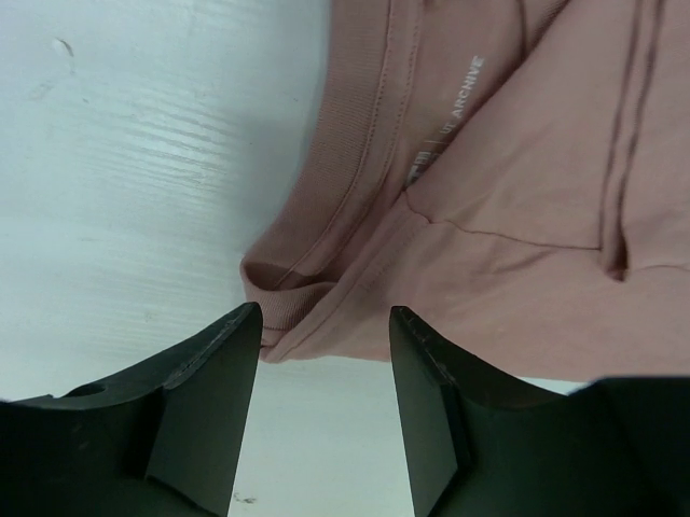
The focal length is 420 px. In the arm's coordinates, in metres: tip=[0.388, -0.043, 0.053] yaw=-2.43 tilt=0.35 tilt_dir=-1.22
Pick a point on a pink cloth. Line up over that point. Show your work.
Pink cloth: at (535, 242)
Where the gripper would land: (318, 269)
Error right in the image ≈ 0.091 m
Error up in the image ≈ 0.010 m
Image right, in the arm's axes = (cos(yaw), sin(yaw)) = (cos(-2.43), sin(-2.43)) = (-0.757, -0.653)
Image up, in the arm's axes = (-sin(yaw), cos(yaw)) = (0.653, -0.757)
Move = error right · image right + error up · image up = 0.091 · (-0.757, -0.653) + 0.010 · (0.653, -0.757) = (-0.062, -0.067) m
New position = tip + move = (0.388, -0.043) + (-0.062, -0.067) = (0.326, -0.110) m
Distance to move = √((-0.062)² + (-0.067)²) = 0.091 m
Lined up already (within 0.02 m)? 0.091 ≥ 0.02, so no
